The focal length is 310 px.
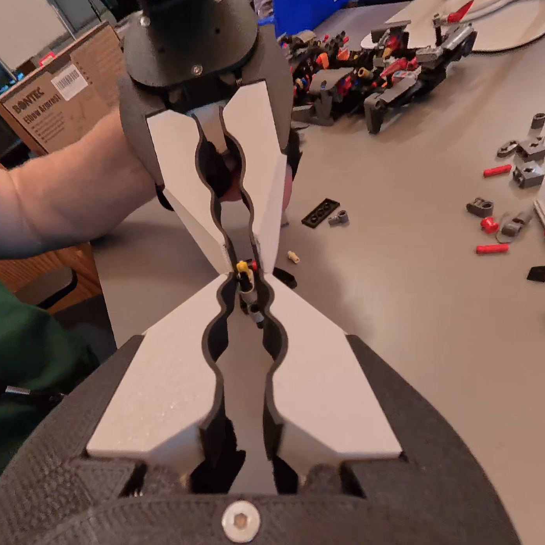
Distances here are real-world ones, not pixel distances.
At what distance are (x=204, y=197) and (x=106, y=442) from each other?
12.3 centimetres

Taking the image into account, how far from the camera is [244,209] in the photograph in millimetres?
337

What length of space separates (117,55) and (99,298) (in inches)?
22.56

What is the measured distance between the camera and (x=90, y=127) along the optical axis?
70.7cm

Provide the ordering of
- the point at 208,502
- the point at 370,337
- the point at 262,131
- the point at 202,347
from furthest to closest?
the point at 370,337 → the point at 262,131 → the point at 202,347 → the point at 208,502

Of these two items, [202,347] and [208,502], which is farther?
[202,347]

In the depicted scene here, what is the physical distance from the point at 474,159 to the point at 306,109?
0.649 feet

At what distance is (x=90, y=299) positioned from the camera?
46.1 centimetres

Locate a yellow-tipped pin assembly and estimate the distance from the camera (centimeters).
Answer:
[245, 274], 14.5 centimeters

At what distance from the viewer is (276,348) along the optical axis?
4.03 inches

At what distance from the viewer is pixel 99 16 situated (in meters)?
4.990

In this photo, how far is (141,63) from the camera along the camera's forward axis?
6.76 inches

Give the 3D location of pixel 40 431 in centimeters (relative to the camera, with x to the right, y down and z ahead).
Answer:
(-4.9, 3.4, 5.9)

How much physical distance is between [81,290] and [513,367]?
854 mm

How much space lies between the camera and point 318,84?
0.358 m

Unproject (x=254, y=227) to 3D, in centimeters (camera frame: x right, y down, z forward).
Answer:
(-1.0, -2.0, 15.5)

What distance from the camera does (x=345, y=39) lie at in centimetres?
39.1

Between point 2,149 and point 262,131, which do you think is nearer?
point 262,131
